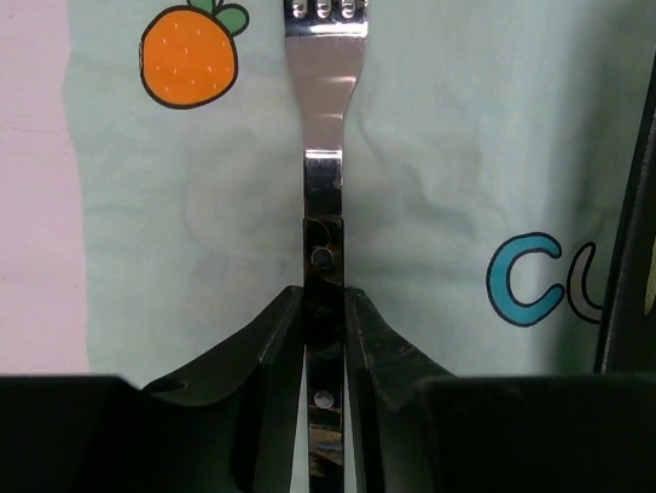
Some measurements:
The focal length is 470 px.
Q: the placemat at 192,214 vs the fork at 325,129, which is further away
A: The placemat.
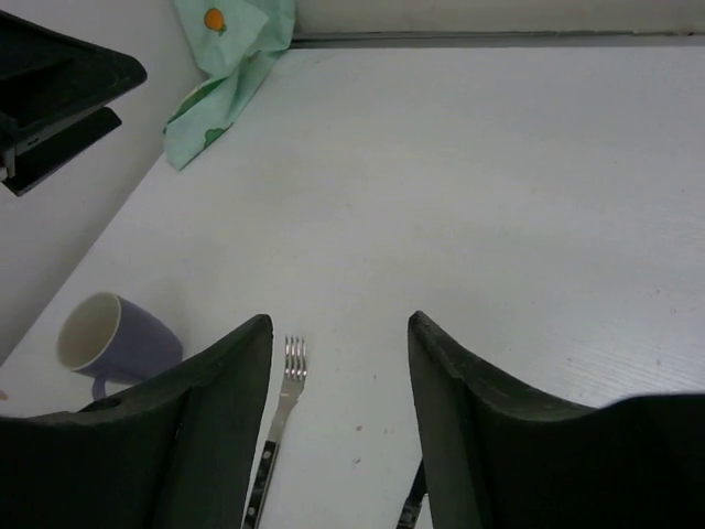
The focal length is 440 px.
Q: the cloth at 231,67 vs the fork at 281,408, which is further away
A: The cloth.
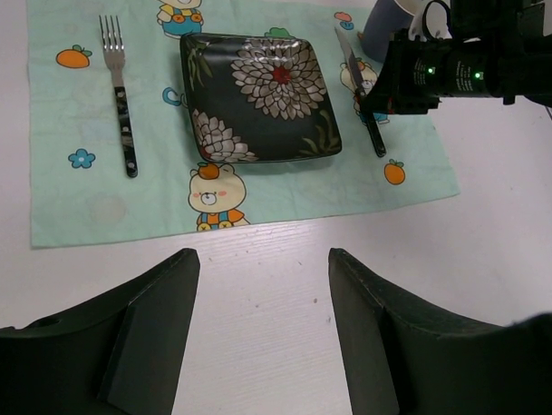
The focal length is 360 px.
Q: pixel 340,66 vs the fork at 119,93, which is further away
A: Pixel 340,66.
